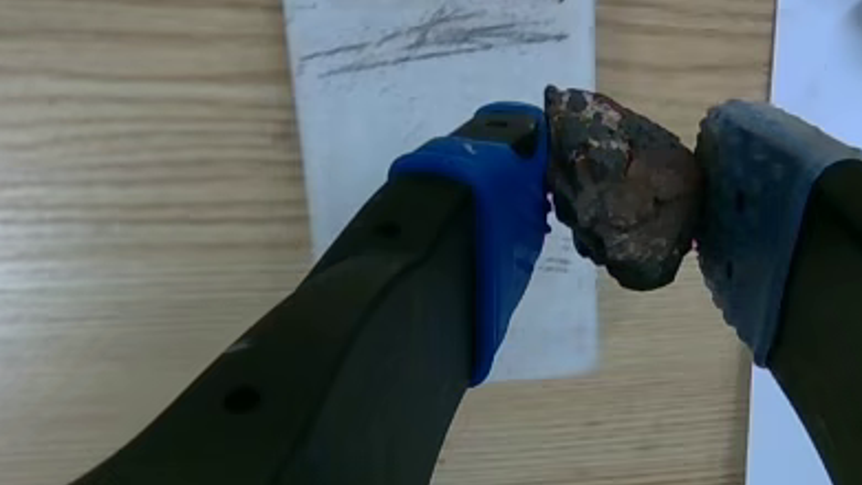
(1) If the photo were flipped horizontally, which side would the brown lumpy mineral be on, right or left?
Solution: Left.
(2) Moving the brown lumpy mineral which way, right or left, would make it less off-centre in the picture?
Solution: Left.
